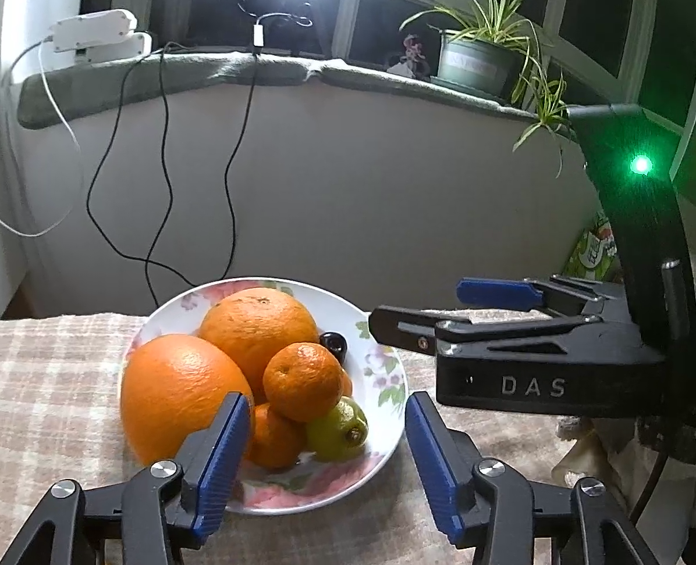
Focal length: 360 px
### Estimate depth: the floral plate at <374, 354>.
0.237 metres

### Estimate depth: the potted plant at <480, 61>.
0.500 metres

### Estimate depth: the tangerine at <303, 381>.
0.157 metres

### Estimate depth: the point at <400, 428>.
0.185 metres

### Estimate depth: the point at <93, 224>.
0.430 metres

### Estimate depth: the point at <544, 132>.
0.560 metres

